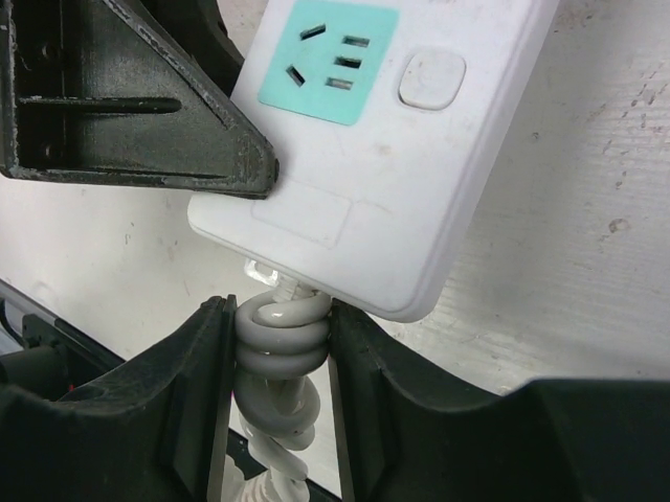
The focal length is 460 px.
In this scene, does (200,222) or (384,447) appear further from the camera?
(200,222)

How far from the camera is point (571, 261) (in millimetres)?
188

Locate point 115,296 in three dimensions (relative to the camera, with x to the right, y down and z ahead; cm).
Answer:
(-19.3, 4.0, 38.3)

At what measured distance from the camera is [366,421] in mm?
84

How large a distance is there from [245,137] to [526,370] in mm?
154

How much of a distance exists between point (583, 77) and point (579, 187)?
0.136ft

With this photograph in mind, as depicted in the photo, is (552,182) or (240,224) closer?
(240,224)

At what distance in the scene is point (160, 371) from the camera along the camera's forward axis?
0.082 m

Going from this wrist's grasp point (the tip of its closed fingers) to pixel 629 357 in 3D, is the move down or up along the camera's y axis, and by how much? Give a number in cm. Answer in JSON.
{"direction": "down", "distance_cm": 2.2}

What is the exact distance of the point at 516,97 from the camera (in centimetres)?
11.6

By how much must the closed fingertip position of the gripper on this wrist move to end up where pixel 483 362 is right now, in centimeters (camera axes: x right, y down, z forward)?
(8.4, 3.2, 6.2)

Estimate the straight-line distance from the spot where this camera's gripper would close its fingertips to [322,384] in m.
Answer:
0.129

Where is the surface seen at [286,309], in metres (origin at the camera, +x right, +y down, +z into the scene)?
(-0.014, 0.016, 0.127)

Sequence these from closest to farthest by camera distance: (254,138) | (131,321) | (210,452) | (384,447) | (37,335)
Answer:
(384,447) < (210,452) < (254,138) < (131,321) < (37,335)

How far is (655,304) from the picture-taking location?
174mm

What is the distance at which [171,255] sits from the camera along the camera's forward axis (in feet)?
1.094

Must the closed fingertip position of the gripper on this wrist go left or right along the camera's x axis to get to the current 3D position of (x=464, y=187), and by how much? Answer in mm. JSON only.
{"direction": "right", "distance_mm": 48}

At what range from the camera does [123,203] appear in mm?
365

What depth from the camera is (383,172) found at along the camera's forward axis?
11.5cm

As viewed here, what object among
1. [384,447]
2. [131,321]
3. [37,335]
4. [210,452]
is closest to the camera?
[384,447]

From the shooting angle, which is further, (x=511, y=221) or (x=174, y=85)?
(x=511, y=221)

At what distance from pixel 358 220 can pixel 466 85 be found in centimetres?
4.1

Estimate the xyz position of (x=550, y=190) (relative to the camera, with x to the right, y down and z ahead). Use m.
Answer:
(0.085, -0.024, 0.190)

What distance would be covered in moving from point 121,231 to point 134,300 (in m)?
0.060

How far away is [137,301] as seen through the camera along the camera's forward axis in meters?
0.365

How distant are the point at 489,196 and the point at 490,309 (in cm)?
4.9
